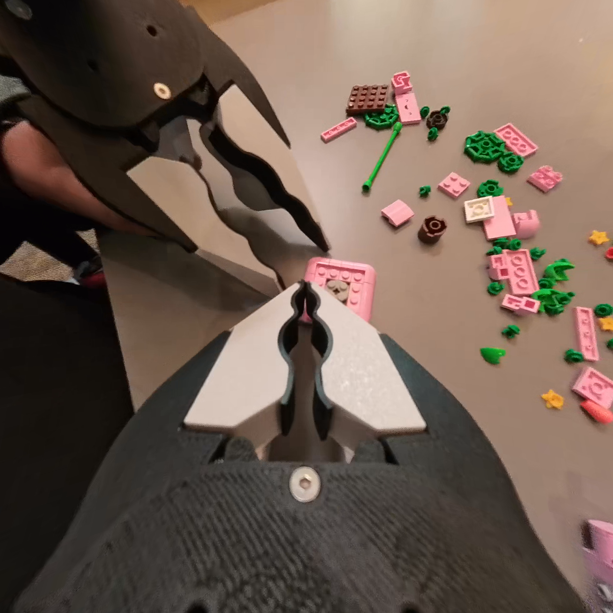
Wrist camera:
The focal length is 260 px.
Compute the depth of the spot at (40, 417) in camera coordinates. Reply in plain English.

Seen from the camera, the spot at (40, 417) lies at a depth of 13.5 centimeters.

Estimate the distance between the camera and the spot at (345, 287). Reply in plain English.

The spot at (345, 287) appears at a camera distance of 16.6 centimeters.

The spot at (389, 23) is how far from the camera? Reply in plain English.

Relative to the camera, the spot at (389, 23) sits at a depth of 25.8 centimeters.

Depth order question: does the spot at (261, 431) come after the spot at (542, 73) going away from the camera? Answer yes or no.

no

